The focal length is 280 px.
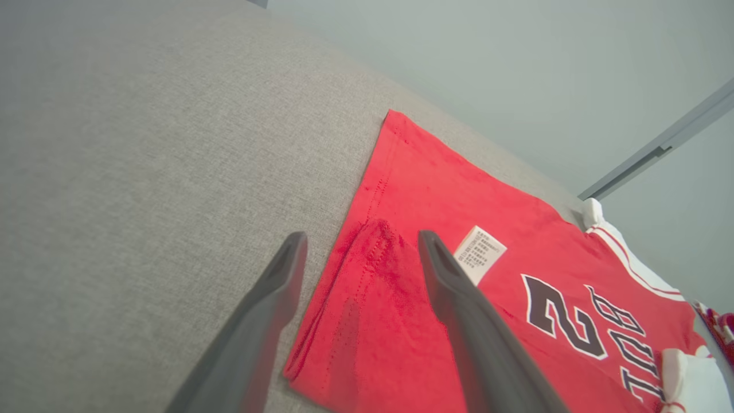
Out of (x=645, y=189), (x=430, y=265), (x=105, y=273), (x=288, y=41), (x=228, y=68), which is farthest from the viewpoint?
(x=645, y=189)

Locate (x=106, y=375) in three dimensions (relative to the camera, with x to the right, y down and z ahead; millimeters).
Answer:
(-93, 63, 96)

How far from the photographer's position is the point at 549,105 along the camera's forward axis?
2.098ft

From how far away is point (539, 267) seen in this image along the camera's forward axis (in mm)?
232

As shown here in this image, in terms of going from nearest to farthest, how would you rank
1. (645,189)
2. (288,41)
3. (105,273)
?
1. (105,273)
2. (288,41)
3. (645,189)

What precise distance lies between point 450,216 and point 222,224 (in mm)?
159

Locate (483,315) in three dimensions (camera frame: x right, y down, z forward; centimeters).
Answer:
(2.9, 2.9, 6.9)

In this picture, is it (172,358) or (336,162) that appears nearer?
(172,358)

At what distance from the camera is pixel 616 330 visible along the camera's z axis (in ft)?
0.757

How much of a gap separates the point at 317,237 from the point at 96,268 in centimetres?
9.7

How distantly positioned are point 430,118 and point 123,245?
322 millimetres

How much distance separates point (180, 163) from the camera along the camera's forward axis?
154 mm

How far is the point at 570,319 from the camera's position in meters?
0.212

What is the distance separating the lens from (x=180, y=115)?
0.175m

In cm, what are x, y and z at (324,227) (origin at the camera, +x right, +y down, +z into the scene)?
(-2.4, 1.7, 16.8)

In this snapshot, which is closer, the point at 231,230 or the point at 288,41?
the point at 231,230

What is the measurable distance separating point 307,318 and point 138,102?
0.164 meters

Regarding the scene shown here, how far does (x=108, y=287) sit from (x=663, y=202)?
1129 millimetres

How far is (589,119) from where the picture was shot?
2.115 feet

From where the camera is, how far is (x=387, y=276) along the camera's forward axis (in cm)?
16.2

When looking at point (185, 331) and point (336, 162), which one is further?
point (336, 162)

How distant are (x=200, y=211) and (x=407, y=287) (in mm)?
117

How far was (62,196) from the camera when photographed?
0.120 metres
